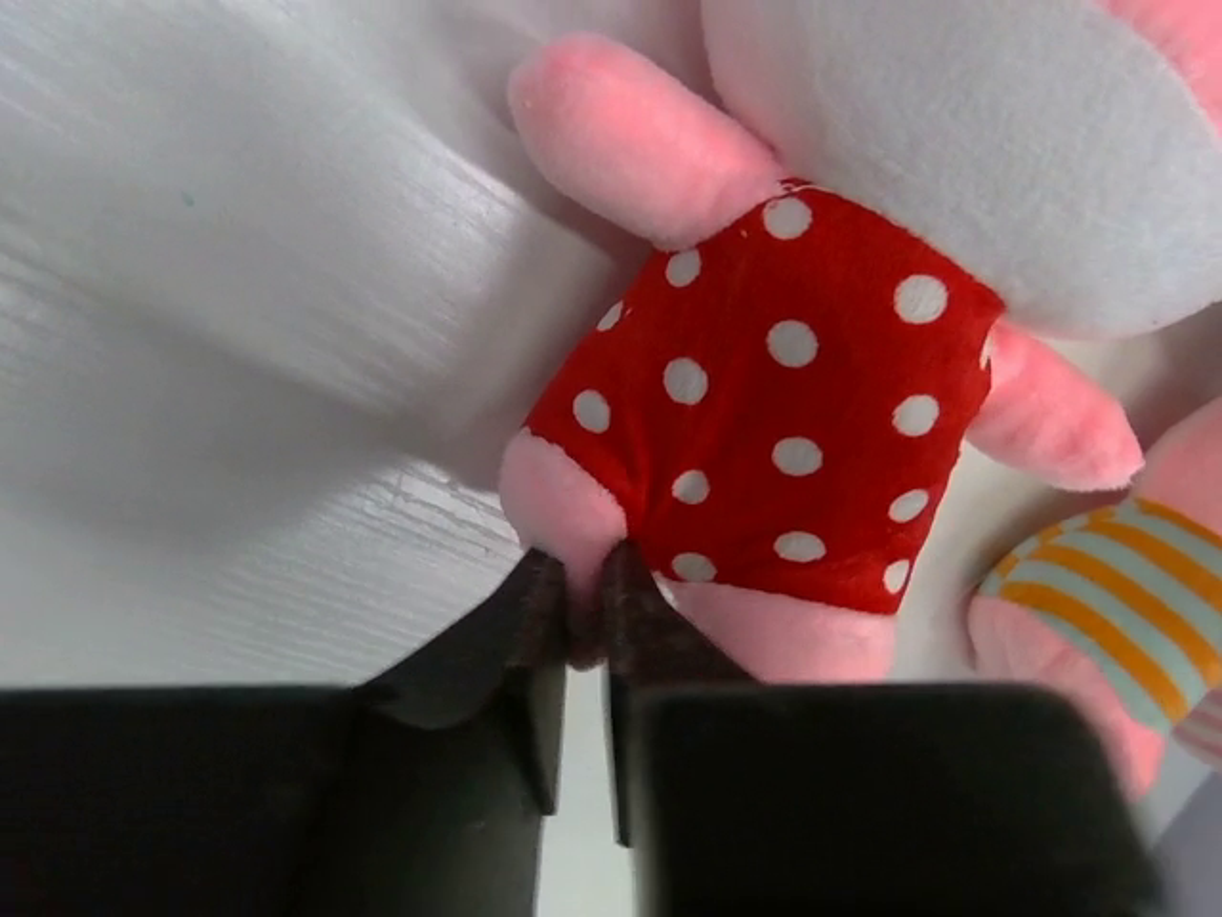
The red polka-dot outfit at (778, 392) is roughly 2.8 inches across.
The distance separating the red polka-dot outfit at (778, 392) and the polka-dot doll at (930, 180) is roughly 1.6 inches.
